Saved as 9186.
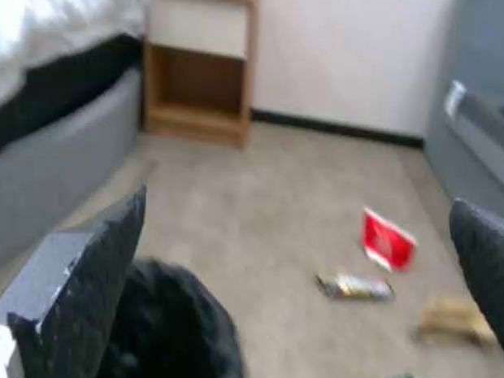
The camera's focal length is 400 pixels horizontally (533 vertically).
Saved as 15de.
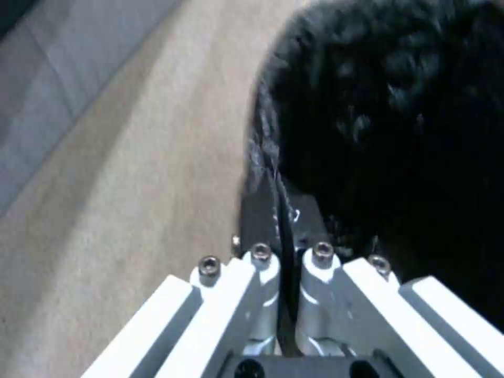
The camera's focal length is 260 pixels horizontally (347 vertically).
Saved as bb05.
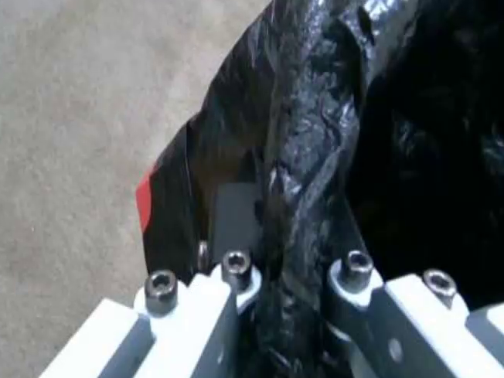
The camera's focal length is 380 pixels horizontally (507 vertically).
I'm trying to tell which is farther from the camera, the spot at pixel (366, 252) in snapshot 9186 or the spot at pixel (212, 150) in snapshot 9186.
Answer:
the spot at pixel (212, 150) in snapshot 9186
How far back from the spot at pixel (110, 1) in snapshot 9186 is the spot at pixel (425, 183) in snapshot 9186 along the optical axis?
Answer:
0.368 m
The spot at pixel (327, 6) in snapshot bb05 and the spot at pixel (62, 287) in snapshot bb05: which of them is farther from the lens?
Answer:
the spot at pixel (62, 287) in snapshot bb05
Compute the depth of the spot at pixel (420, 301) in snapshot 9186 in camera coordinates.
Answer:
0.976 m
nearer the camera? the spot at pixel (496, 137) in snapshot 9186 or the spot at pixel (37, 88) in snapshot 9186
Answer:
the spot at pixel (37, 88) in snapshot 9186
